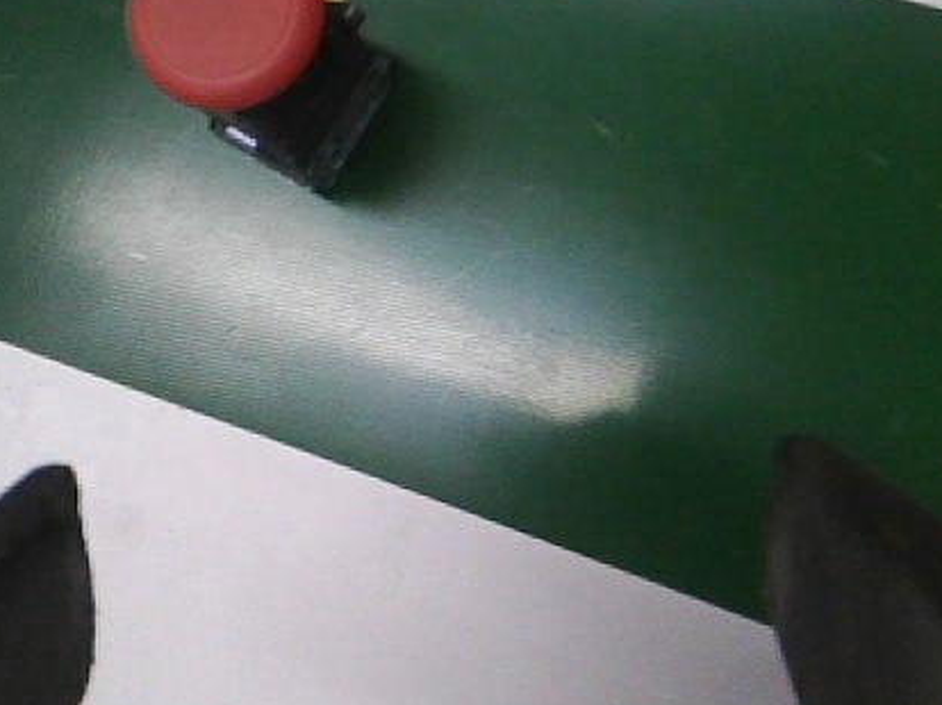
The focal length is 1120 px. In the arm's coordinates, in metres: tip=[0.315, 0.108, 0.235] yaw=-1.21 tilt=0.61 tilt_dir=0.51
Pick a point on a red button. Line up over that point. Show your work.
Red button: pixel (244, 35)
Going straight down, the gripper lands at: (509, 524)
Gap right in the image ≈ -0.035 m
Gap up in the image ≈ 0.077 m
Image right, in the arm's axes = (cos(yaw), sin(yaw)) = (cos(-1.21), sin(-1.21)) = (0.353, -0.936)
Image up, in the arm's axes = (-sin(yaw), cos(yaw)) = (0.936, 0.353)
Move = gap right · image right + gap up · image up = -0.035 · (0.353, -0.936) + 0.077 · (0.936, 0.353) = (0.060, 0.060) m
New position = tip + move = (0.315, 0.108) + (0.060, 0.060) = (0.375, 0.168) m
Length of the move = √(0.060² + 0.060²) = 0.085 m
Lined up before the move (within 0.02 m)? 0.085 ≥ 0.02, so no
